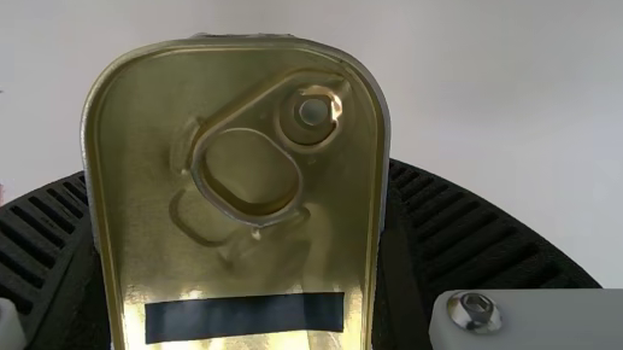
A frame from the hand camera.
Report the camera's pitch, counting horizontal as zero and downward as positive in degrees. approximately 78 deg
